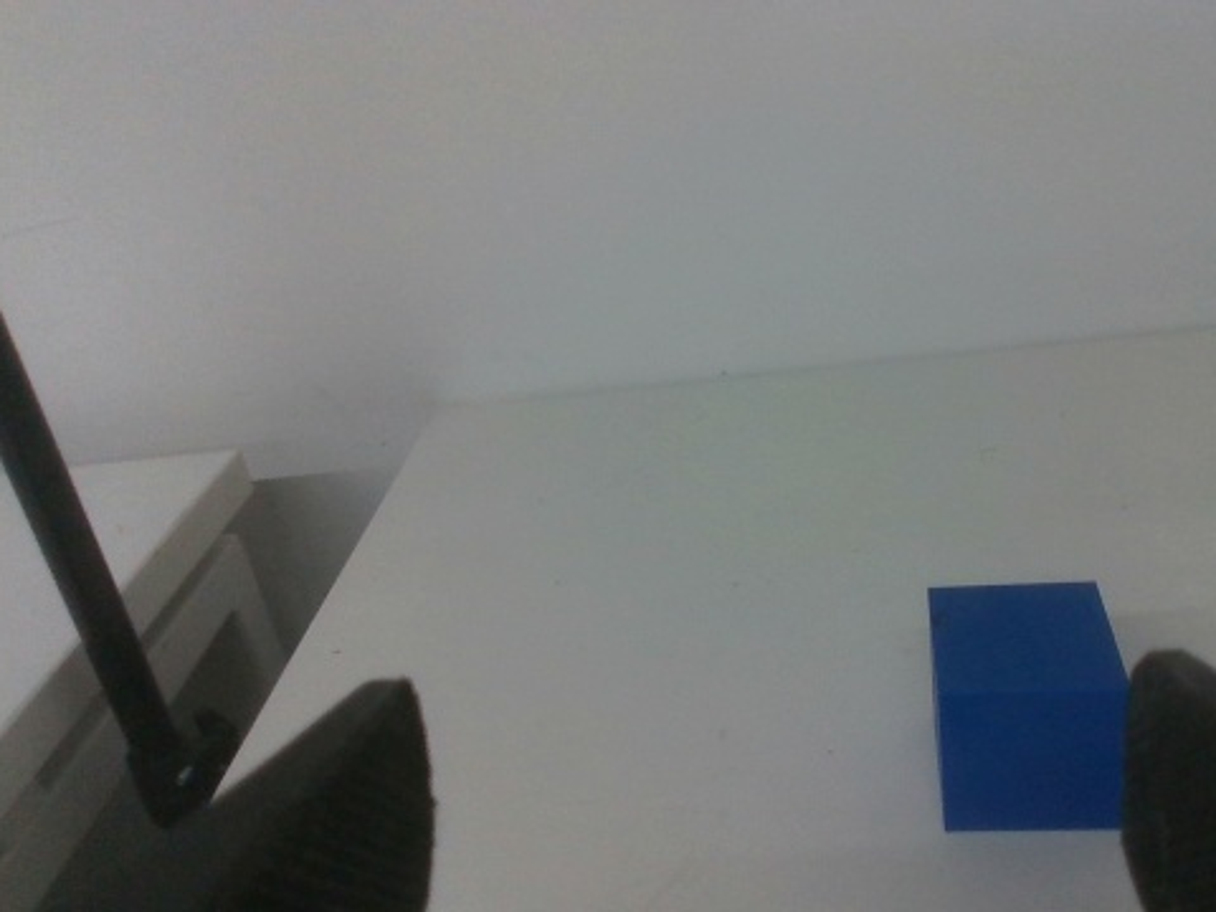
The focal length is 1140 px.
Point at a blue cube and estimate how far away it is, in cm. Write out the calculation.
Position in the image: (1029, 703)
Opposite edges: (1025, 586), (1033, 829)
Apparent span = √((1033 - 1025)² + (829 - 586)²) = 243 px
Real span ≈ 6.9 cm
Depth = focal length × real span / apparent span = 1140 × 6.9 / 243 = 32.4 cm
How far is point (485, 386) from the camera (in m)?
0.66
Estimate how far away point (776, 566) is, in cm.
47.5
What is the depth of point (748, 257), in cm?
62.1
